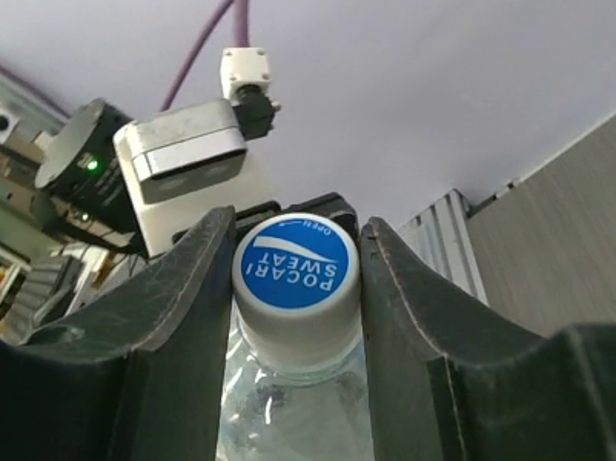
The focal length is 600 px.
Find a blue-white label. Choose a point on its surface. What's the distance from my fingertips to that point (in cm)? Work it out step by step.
Where the fingertips would meet: at (296, 221), depth ≈ 14.9 cm
Blue-white label: at (294, 260), depth ≈ 13.1 cm
Ahead = object depth − fingertip depth = 13.1 − 14.9 = -1.8 cm
Right of the fingertips ≈ 0.0 cm
Down from the fingertips ≈ 0.6 cm
Distance = √(ahead² + right² + down²) = √((-1.8)² + 0.0² + 0.6²) = 1.9 cm
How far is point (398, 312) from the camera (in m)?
0.086
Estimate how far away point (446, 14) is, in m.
0.772
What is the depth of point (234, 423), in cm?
15.3
